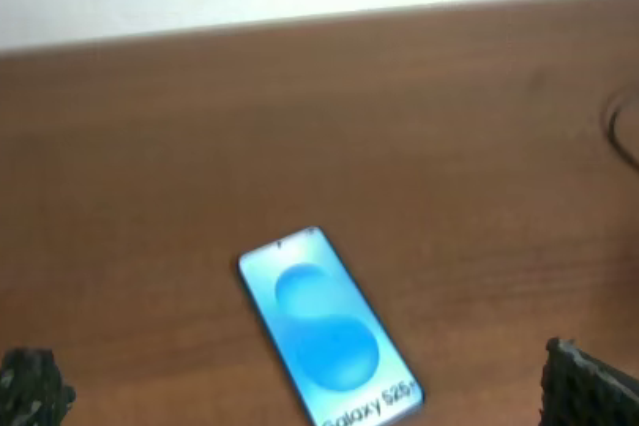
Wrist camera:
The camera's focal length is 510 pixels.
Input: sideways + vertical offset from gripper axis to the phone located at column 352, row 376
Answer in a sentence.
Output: You'd move 32 mm to the right and 187 mm down.
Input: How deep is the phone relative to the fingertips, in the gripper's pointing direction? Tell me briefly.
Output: 184 mm forward.
